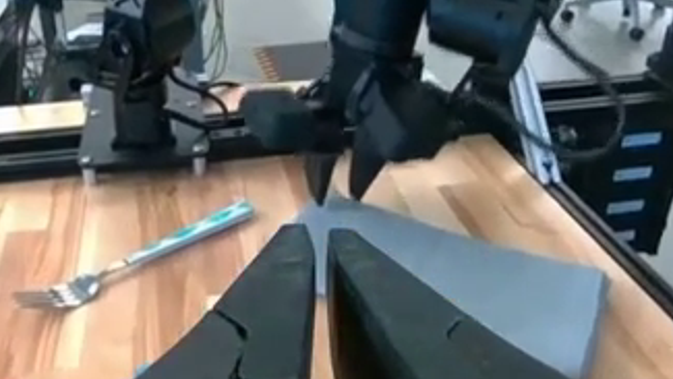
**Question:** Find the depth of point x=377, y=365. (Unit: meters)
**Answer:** about 0.074 m

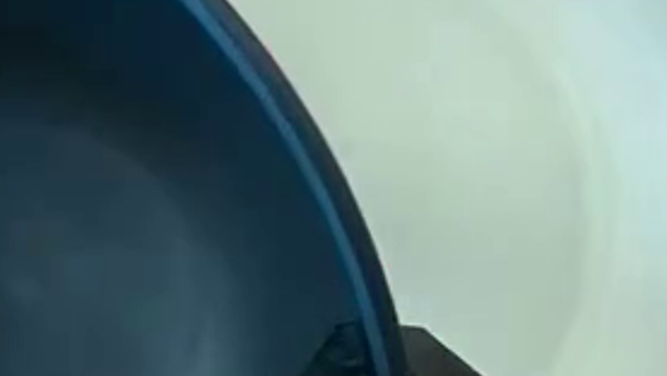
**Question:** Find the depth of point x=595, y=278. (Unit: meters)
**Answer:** about 0.223 m

